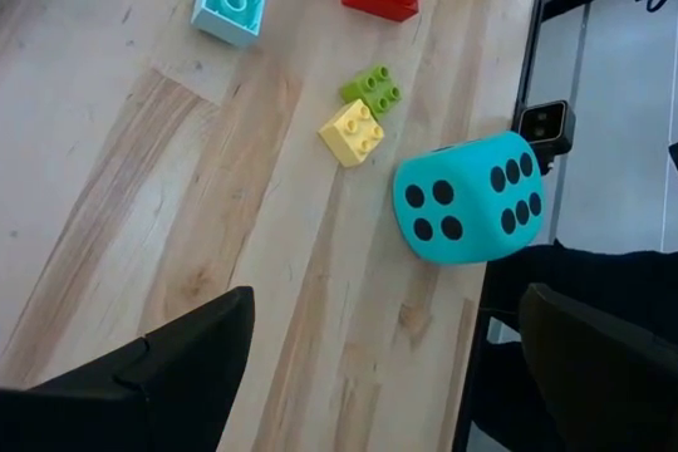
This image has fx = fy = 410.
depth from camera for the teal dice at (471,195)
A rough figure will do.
26 centimetres.
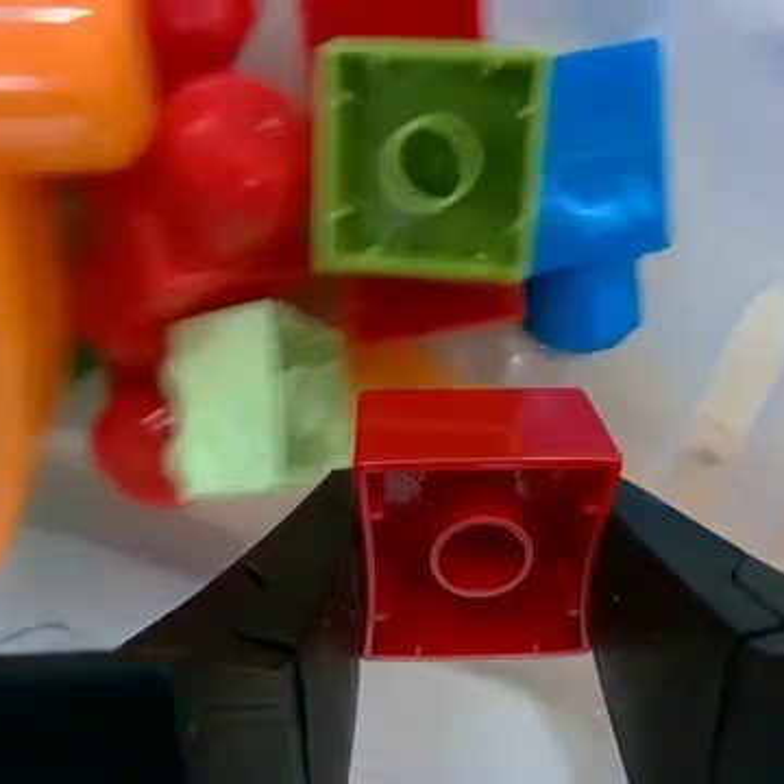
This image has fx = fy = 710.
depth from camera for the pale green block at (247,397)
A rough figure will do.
12 centimetres.
